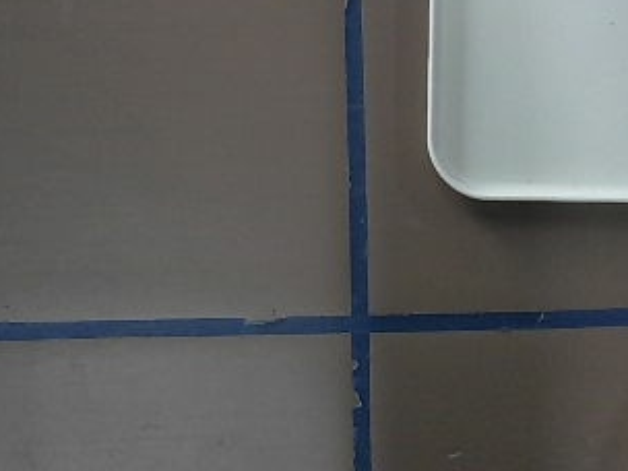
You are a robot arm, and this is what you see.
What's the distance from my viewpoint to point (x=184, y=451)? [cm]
Somewhere near 53.5 centimeters.
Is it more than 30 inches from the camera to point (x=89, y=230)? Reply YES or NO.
NO
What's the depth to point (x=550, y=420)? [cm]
53.6 centimeters, roughly.
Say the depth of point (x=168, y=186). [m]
It's roughly 0.532 meters from the lens.
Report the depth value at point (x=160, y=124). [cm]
The camera is 53.2 centimeters from point (x=160, y=124).
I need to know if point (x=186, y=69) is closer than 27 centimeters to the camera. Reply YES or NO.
NO
